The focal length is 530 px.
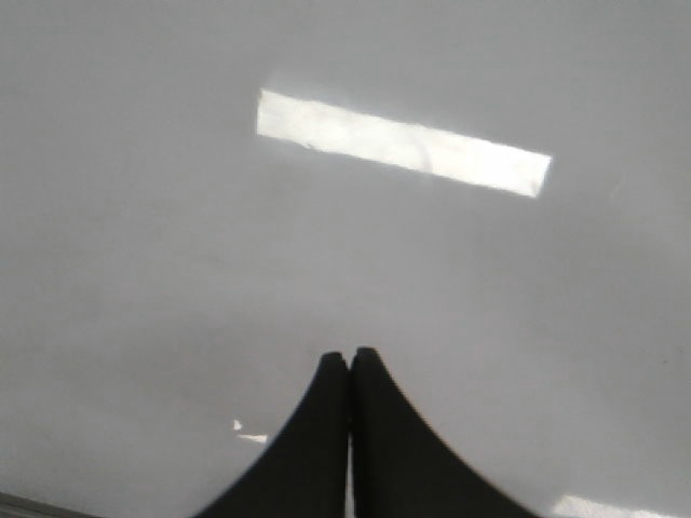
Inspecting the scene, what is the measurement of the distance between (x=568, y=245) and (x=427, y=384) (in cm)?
8.3

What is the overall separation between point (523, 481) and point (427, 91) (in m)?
0.17

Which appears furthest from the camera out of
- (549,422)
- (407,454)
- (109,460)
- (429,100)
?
(429,100)

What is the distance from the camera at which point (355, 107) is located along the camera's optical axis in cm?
23.1

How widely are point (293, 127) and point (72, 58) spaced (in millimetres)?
96

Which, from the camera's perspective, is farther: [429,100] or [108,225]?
[429,100]

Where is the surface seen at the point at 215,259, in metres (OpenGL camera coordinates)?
(-0.053, -0.005, -0.207)

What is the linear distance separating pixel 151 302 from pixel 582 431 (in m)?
0.17

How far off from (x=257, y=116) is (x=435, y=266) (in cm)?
9.8

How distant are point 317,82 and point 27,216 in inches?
5.03

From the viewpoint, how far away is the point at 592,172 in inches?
9.11

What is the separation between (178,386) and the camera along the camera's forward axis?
195mm

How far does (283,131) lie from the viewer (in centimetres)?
22.5

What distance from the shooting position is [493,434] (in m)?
0.20

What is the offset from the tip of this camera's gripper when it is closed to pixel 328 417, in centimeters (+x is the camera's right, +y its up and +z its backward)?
(-0.4, 0.4, 3.1)

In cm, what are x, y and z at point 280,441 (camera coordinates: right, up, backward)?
(-1.0, -2.9, -8.0)

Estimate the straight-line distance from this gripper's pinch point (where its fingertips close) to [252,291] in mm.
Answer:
98

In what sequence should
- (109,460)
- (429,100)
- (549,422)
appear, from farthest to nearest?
(429,100) > (549,422) > (109,460)

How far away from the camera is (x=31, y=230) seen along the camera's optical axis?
0.20 metres

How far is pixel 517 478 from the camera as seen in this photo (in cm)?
20.1

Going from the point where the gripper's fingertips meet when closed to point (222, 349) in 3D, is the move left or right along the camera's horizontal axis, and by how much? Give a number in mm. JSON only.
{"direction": "left", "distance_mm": 48}

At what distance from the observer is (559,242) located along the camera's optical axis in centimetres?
22.1

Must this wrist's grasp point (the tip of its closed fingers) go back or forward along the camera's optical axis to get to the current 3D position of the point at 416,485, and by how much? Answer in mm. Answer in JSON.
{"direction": "back", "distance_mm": 50}

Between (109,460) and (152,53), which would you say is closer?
(109,460)

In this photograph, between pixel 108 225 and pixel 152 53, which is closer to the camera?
pixel 108 225

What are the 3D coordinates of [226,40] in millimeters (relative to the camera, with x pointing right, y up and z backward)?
(-54, 91, -233)

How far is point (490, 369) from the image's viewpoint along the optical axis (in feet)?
0.68
